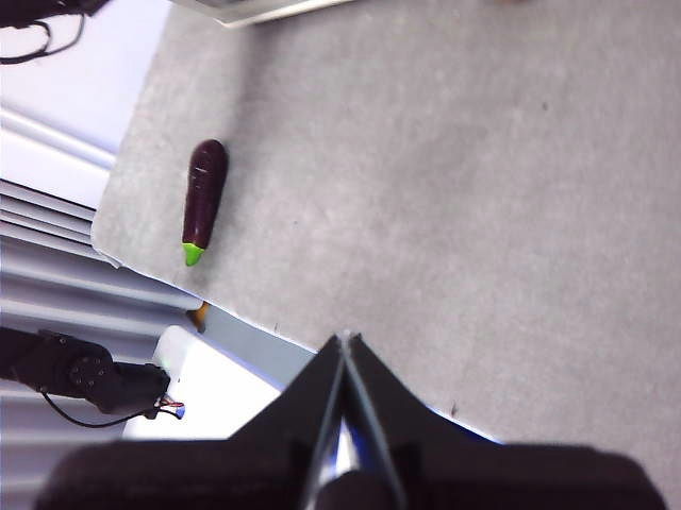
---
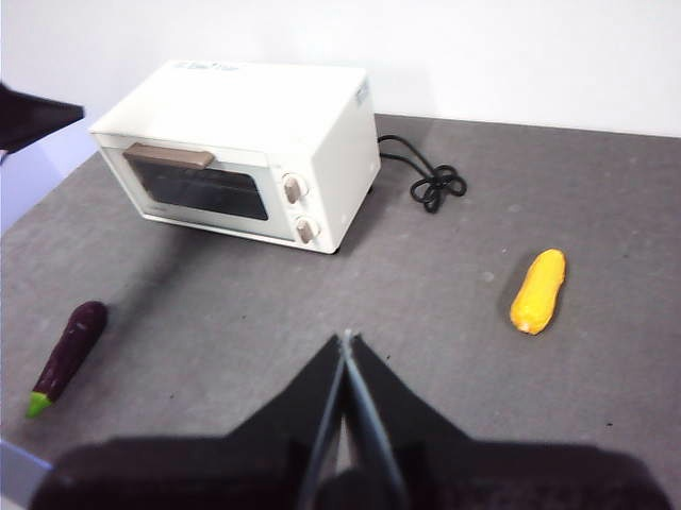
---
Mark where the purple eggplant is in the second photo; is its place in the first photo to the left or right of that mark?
right
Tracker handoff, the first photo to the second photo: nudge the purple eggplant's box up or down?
down
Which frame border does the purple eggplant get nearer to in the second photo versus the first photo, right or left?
left
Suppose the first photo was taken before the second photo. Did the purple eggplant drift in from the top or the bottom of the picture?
the top
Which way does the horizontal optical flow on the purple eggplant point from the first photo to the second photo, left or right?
left
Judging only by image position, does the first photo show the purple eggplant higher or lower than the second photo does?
higher
